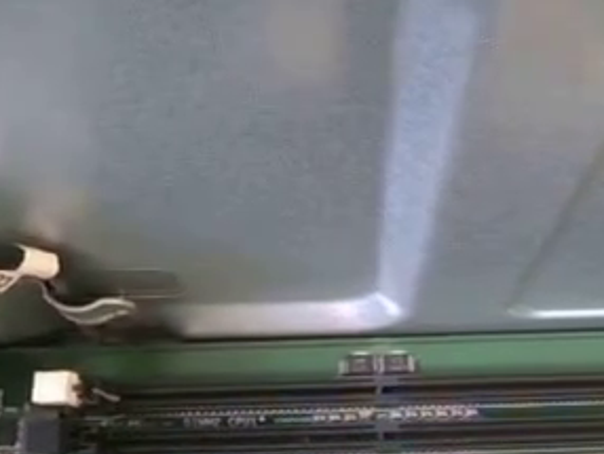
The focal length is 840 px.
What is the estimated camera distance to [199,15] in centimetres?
9.0

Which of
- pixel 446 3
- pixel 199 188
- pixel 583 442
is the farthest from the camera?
pixel 583 442

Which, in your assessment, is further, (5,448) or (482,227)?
(5,448)

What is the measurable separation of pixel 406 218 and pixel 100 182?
4.8cm

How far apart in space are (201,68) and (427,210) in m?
0.047

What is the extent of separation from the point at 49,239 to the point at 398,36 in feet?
0.263

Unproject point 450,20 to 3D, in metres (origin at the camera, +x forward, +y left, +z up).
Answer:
(0.087, -0.015, 0.021)

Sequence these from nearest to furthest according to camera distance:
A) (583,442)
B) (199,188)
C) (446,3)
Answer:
(446,3)
(199,188)
(583,442)

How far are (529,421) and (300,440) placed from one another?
0.165ft

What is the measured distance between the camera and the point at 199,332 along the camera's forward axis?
0.191m

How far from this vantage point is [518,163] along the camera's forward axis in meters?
0.114

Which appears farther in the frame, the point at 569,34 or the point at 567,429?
the point at 567,429

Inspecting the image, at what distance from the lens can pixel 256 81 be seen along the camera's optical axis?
10.2 centimetres

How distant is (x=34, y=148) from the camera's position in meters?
0.118

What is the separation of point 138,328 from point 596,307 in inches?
3.98

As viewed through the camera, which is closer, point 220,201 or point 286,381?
point 220,201

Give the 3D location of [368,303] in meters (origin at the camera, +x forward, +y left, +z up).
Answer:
(0.180, -0.015, -0.017)

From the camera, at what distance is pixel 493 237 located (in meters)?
0.139

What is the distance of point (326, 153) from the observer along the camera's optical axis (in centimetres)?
12.0

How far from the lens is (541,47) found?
0.292 feet

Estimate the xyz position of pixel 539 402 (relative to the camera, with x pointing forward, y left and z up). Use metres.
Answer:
(0.179, -0.053, -0.039)

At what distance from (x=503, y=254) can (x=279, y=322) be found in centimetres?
6.0

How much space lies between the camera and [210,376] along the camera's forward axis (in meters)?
0.187
